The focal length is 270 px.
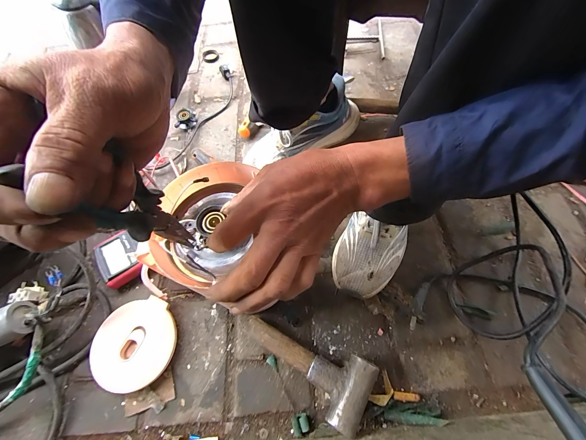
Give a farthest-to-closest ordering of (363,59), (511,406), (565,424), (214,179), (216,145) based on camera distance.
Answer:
(363,59)
(216,145)
(511,406)
(214,179)
(565,424)

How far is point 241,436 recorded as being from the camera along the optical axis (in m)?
0.375

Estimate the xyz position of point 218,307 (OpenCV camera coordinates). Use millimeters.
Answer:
(-124, 146, 453)

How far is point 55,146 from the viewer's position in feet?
0.396

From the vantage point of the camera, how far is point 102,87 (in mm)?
135

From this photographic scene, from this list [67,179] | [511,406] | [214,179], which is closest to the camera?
[67,179]

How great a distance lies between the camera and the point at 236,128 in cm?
64.5

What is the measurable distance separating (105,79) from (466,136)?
0.233 metres

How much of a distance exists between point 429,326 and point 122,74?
47.4 centimetres

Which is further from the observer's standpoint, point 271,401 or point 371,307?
point 371,307

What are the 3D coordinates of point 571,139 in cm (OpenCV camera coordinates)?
(18.7, -5.4, 18.2)

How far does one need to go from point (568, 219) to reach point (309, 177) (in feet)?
1.860

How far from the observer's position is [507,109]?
190mm

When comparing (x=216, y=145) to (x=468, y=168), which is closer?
(x=468, y=168)

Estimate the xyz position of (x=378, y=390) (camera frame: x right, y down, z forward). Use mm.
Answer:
(123, 245, 390)

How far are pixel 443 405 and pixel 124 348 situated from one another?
47.0 centimetres

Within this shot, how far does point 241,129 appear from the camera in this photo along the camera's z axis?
603 millimetres

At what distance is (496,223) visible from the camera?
49.4 cm

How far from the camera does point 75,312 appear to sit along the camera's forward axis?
0.462 meters

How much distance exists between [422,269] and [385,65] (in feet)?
1.862

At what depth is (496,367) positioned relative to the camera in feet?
1.285

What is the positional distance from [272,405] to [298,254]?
288 mm

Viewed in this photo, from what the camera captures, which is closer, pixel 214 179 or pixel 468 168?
pixel 468 168
